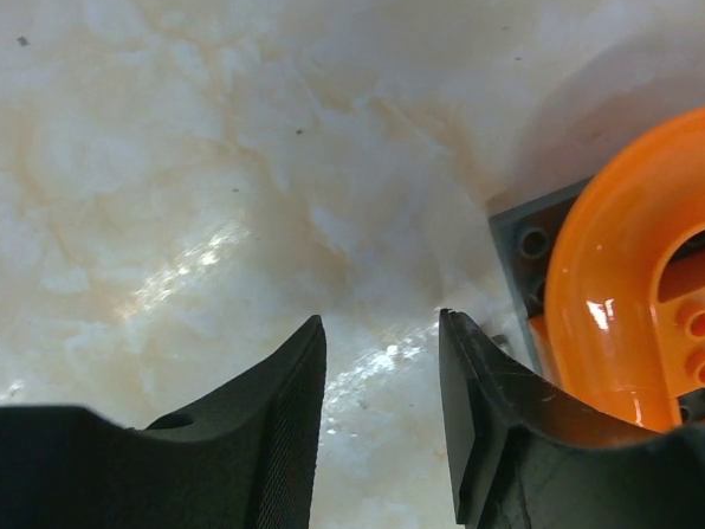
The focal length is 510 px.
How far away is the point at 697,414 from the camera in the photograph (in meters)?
0.16

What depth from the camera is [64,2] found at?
5.08 inches

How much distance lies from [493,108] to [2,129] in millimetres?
131

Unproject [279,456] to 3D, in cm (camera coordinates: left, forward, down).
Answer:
(1.0, 7.1, 2.6)

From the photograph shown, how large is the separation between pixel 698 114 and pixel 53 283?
17.7 centimetres

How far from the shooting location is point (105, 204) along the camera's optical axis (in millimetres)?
145

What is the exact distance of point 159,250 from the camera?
0.15 metres

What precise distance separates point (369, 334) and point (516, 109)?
8.1cm

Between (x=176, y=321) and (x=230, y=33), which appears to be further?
(x=176, y=321)

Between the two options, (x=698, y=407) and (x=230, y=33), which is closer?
(x=230, y=33)

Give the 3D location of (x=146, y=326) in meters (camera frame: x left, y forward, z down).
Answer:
(0.061, 0.157, 0.018)

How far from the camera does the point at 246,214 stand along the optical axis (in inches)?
5.83

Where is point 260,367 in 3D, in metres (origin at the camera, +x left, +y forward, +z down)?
(0.019, 0.106, 0.021)

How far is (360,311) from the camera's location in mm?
160

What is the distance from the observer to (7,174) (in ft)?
0.46

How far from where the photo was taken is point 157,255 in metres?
0.15

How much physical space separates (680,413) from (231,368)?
0.468 ft

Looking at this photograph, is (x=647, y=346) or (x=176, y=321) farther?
(x=176, y=321)

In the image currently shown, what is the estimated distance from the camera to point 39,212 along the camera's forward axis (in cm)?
14.5

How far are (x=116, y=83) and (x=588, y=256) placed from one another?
0.13 meters

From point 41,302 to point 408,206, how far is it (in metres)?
0.11
